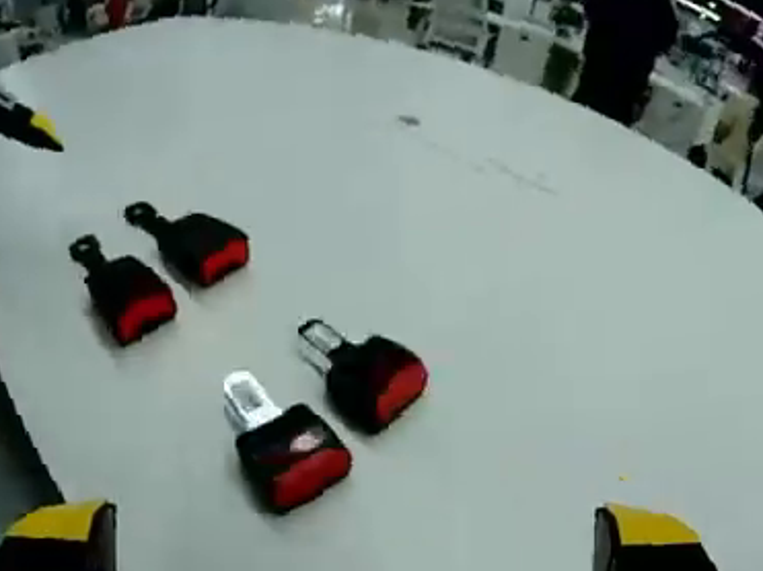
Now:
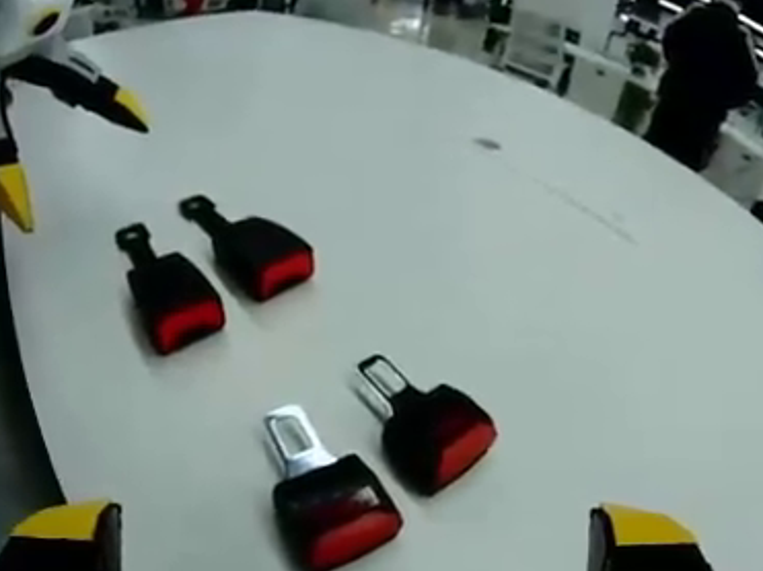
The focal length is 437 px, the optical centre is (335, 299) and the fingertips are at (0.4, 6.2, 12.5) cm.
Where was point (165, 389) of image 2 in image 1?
[130, 376]
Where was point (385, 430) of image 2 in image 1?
[327, 381]
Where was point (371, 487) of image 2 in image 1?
[321, 432]
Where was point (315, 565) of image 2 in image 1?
[279, 506]
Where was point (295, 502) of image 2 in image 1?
[255, 453]
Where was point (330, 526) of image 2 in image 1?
[289, 471]
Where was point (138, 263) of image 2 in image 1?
[92, 270]
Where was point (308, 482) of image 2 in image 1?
[265, 434]
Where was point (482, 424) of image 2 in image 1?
[414, 366]
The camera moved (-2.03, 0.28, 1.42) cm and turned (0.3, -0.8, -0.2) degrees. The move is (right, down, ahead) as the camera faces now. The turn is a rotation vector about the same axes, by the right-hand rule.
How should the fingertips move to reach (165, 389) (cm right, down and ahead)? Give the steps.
Match in image 1: (130, 376)
Lens distortion: too large to triangulate
Depth by eye ≈ 24.8 cm
Right of the camera ≈ -10.3 cm
Down from the camera ≈ 5.5 cm
Offset = (right, down, depth) - fingertips = (-10.3, 5.5, 24.8) - (0.4, 6.2, 12.5) = (-10.7, -0.7, 12.3) cm
Is that point where the fingertips would close? no
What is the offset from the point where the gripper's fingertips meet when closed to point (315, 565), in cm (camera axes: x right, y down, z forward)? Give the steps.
Match in image 1: (279, 506)
Lens distortion: too large to triangulate
Depth by eye ≈ 17.1 cm
Right of the camera ≈ -0.9 cm
Down from the camera ≈ 12.1 cm
Offset = (right, down, depth) - fingertips = (-0.9, 12.1, 17.1) - (0.4, 6.2, 12.5) = (-1.3, 5.9, 4.6) cm
Is that point where the fingertips would close? no
